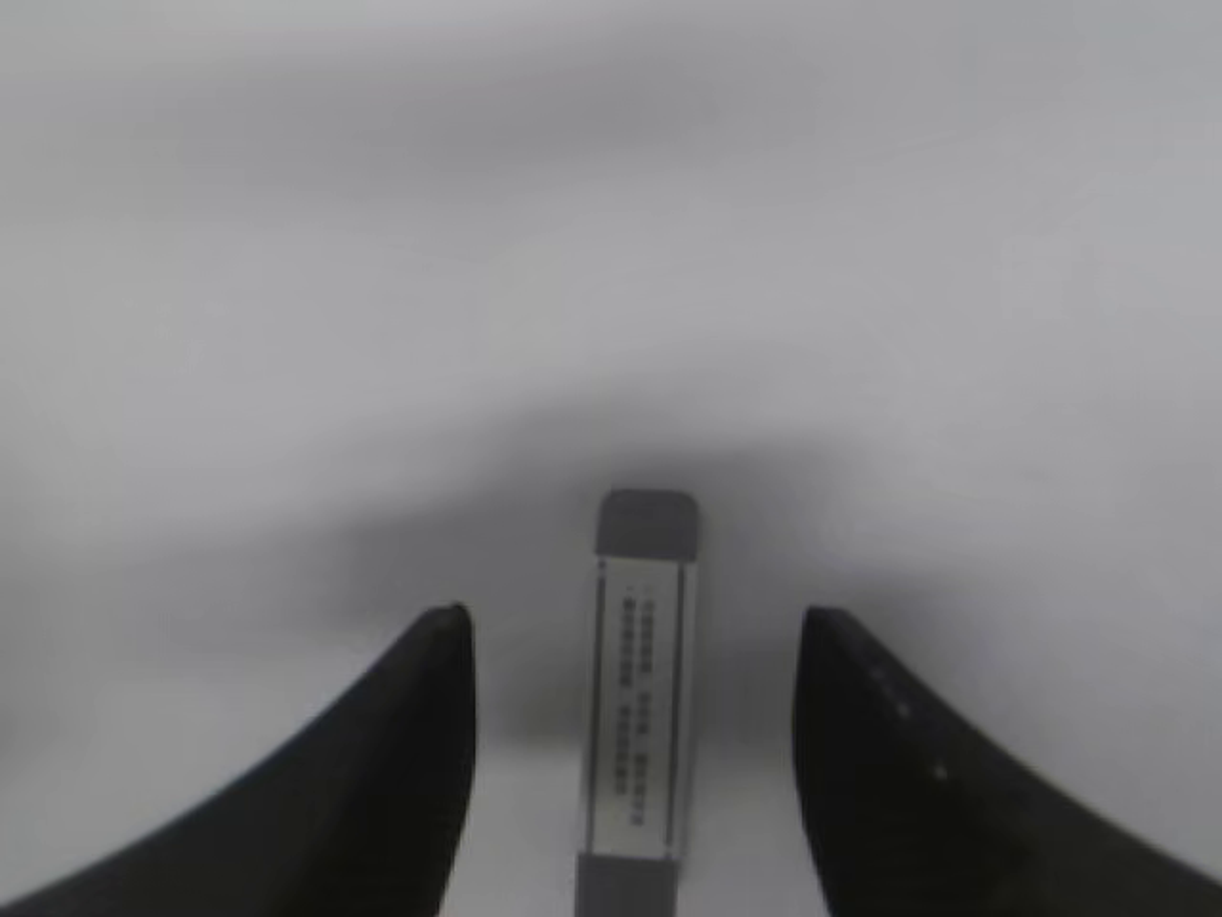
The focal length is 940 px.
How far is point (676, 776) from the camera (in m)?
0.140
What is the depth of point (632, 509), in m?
0.145
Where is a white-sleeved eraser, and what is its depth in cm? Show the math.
Location: (644, 715)
Endpoints: (591, 701), (692, 707)
Size in the image = sqrt((692 - 591)^2 + (707 - 701)^2) = 101 px
Physical size: about 1.5 cm
Distance from the camera = focal length * physical size / size in the image = 940 * 1.5 / 101 = 14.0 cm
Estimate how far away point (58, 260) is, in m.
0.147
